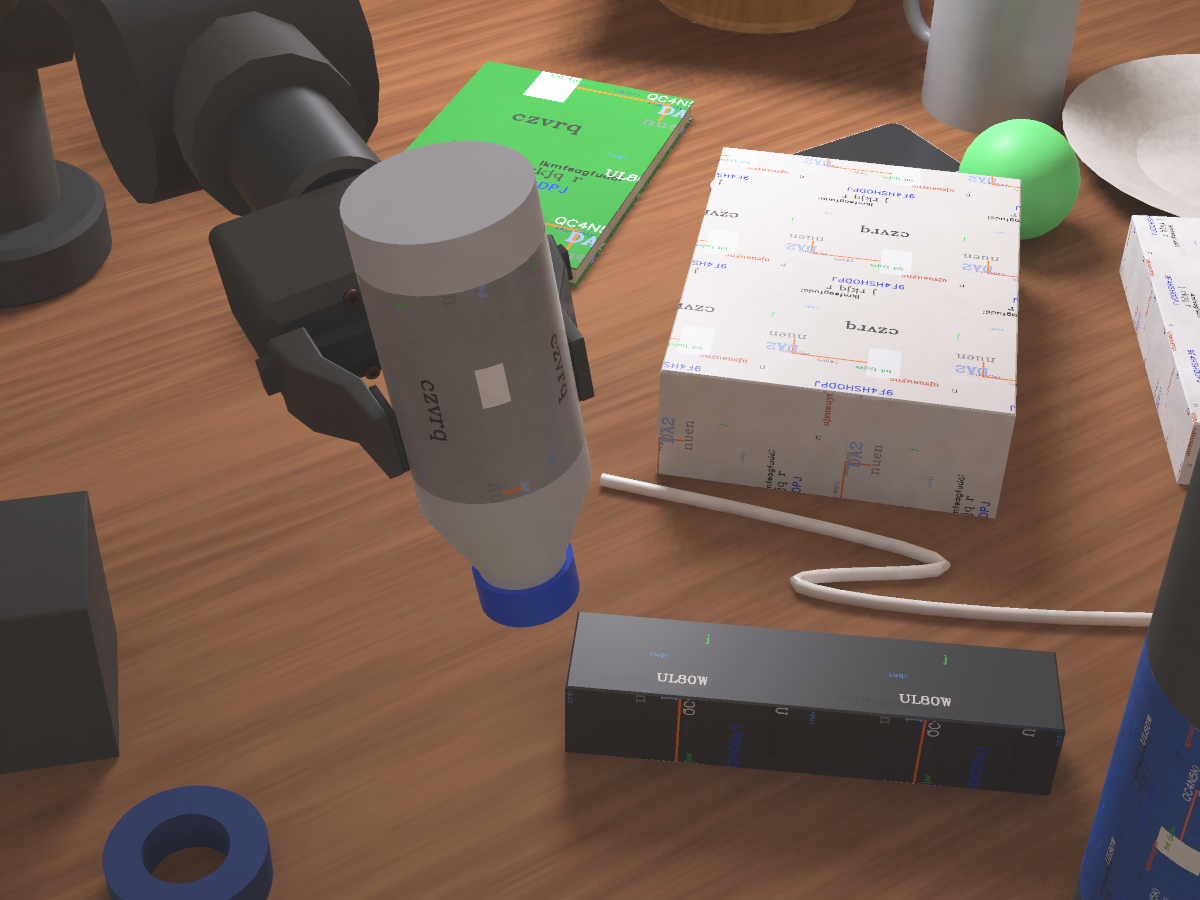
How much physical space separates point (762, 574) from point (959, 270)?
19.6cm

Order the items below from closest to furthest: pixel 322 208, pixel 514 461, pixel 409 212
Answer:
pixel 409 212
pixel 514 461
pixel 322 208

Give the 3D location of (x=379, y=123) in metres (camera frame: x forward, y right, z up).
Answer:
(1.134, -0.136, 0.201)

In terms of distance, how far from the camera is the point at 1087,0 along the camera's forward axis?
1.29 metres

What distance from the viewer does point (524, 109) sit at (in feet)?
3.69

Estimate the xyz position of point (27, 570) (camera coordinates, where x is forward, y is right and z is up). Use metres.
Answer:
(0.695, -0.216, -0.045)

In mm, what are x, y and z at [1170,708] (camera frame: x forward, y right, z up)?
(551, 171, -77)

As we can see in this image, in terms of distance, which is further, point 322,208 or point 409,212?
point 322,208

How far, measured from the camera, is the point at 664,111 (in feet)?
3.70

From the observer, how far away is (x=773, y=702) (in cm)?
70.8

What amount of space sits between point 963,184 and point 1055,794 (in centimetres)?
36.8

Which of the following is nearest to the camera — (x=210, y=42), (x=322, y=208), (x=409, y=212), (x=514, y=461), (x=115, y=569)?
(x=409, y=212)

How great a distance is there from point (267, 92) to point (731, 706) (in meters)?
0.29

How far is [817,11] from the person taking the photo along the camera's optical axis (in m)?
1.25

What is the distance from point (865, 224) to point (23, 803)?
1.612 feet

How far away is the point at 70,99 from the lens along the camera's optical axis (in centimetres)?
115.2

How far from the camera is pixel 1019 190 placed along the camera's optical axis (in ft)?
3.16

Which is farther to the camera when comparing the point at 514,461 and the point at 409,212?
the point at 514,461

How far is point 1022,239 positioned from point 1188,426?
204 millimetres

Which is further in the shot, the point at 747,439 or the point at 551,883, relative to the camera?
the point at 747,439

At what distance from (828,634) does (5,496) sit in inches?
15.29

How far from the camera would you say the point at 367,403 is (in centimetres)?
49.6

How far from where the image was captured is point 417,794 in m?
0.72
